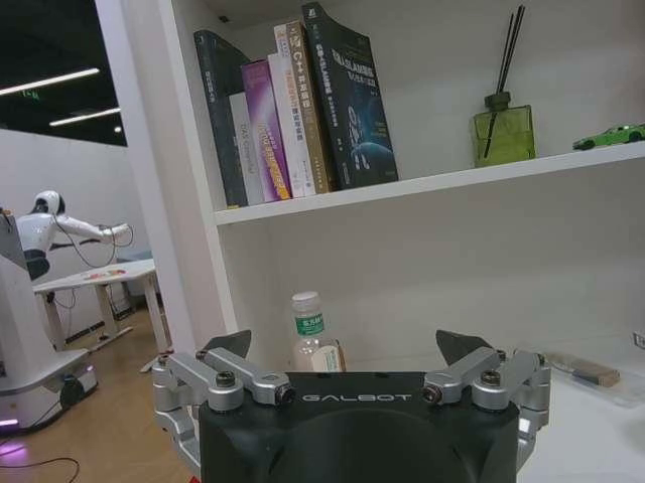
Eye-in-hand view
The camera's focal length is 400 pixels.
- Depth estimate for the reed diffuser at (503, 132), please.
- Depth: 668 mm.
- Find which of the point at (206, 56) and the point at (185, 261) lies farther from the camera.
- The point at (185, 261) is more distant.
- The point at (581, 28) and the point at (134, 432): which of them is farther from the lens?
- The point at (134, 432) is farther.
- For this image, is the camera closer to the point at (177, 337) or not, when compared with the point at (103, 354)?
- yes
